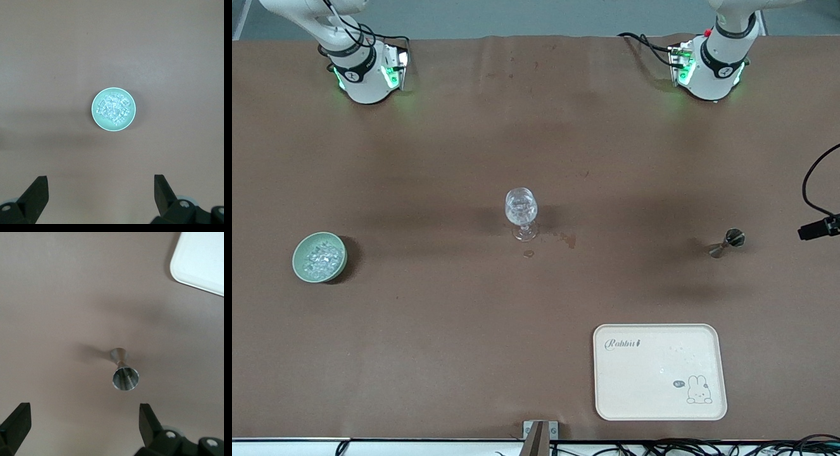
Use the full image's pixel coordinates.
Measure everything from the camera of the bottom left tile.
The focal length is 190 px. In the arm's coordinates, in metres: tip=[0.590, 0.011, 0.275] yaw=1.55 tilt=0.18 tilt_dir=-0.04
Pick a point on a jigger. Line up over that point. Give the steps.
Jigger: pixel (124, 373)
Going straight down, the gripper lands at: (92, 338)
Error right in the image ≈ 0.063 m
Error up in the image ≈ -0.053 m
Image right, in the arm's axes = (cos(yaw), sin(yaw)) = (cos(1.55), sin(1.55)) = (0.021, 1.000)
Image up, in the arm's axes = (-sin(yaw), cos(yaw)) = (-1.000, 0.021)
Move = error right × image right + error up × image up = 0.063 × (0.021, 1.000) + (-0.053) × (-1.000, 0.021) = (0.054, 0.062) m
Goal = tip + move = (0.590, 0.011) + (0.054, 0.062) = (0.644, 0.073) m
Distance to move = √(0.054² + 0.062²) = 0.082 m
Lined up already (within 0.02 m)? 0.082 ≥ 0.02, so no
